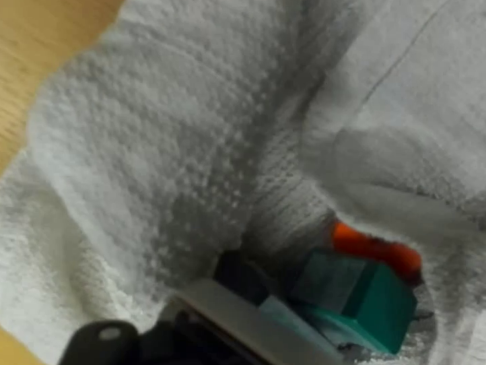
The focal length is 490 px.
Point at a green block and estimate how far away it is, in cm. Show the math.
Location: (353, 299)
Opposite edges: (292, 288), (413, 315)
Span in pixels = sqrt((413 - 292)^2 + (315 - 288)^2) = 124 px
True span: about 4.4 cm
Distance from the camera = focal length * true span / span in pixels = 490 * 4.4 / 124 = 17.4 cm
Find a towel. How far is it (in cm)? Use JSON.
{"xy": [305, 89], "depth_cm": 16.3}
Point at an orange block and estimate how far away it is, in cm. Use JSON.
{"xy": [355, 244], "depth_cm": 17.9}
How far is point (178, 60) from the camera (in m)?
0.136
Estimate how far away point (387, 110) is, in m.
0.161
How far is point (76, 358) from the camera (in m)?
0.093
